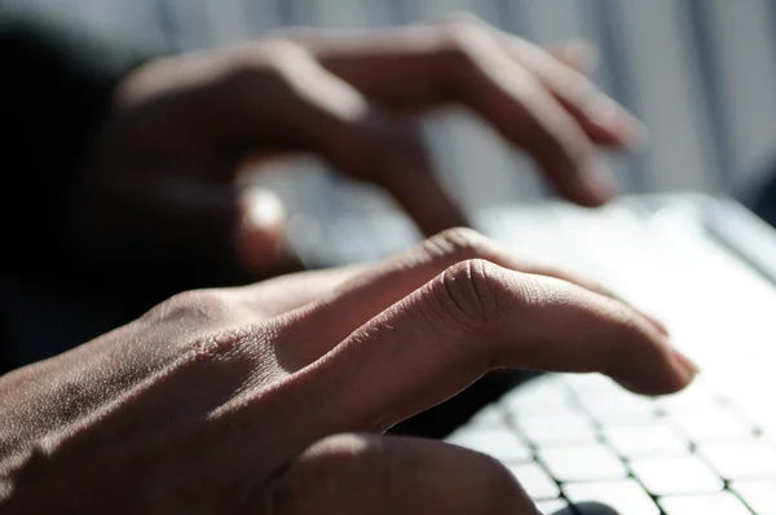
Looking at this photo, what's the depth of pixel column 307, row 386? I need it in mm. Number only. 213
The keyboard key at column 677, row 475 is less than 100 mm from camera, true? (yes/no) No
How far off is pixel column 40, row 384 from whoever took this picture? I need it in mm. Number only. 240
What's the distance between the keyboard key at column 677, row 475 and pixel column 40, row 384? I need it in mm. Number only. 114
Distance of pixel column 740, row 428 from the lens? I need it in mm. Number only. 237
